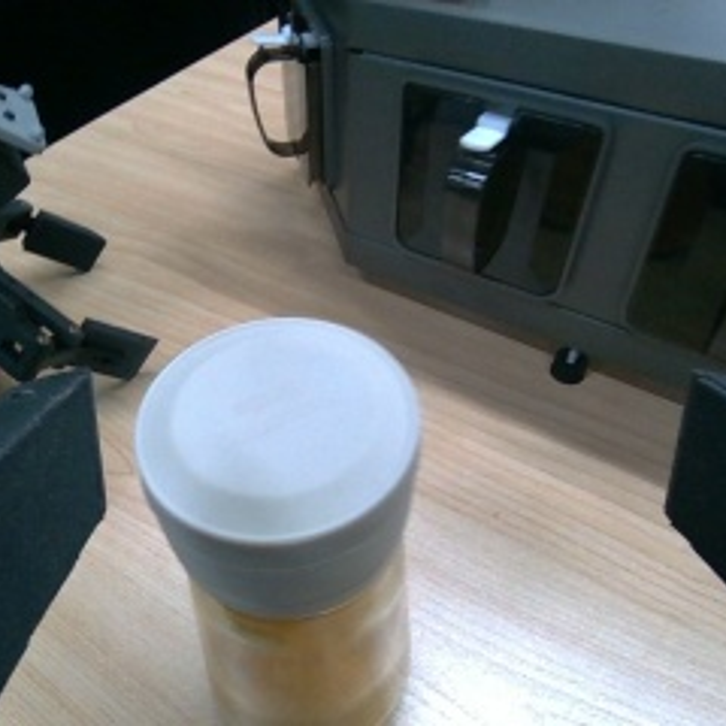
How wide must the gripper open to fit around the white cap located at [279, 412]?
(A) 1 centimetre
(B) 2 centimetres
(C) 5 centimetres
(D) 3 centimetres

C

